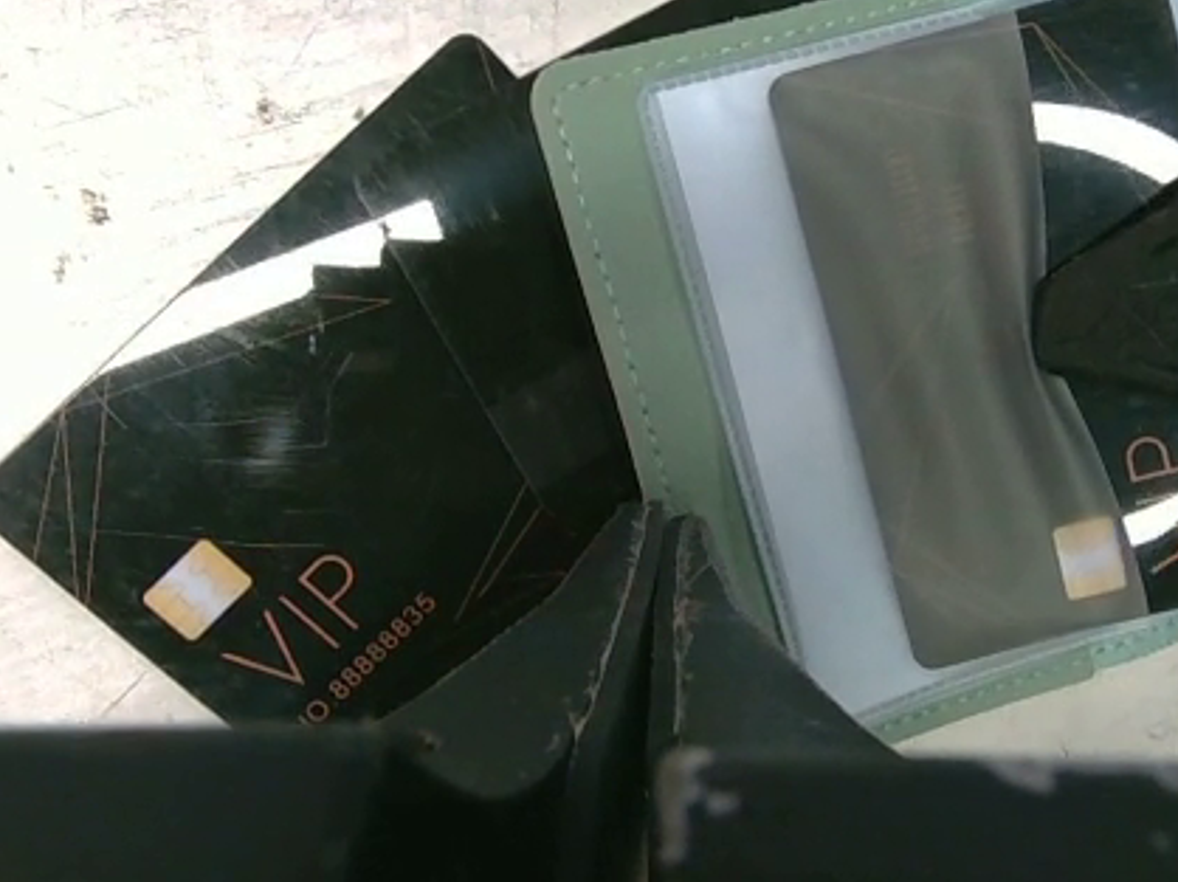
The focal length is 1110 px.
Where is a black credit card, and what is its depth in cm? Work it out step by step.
Position in the image: (348, 455)
Endpoints: (145, 649), (565, 252)
Size in the image = sqrt((565 - 145)^2 + (649 - 252)^2) = 578 px
Physical size ≈ 7.4 cm
Distance from the camera = focal length * physical size / size in the image = 1110 * 7.4 / 578 = 14.2 cm
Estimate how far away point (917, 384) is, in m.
0.152
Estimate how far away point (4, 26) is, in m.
0.130
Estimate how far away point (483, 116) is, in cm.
14.2
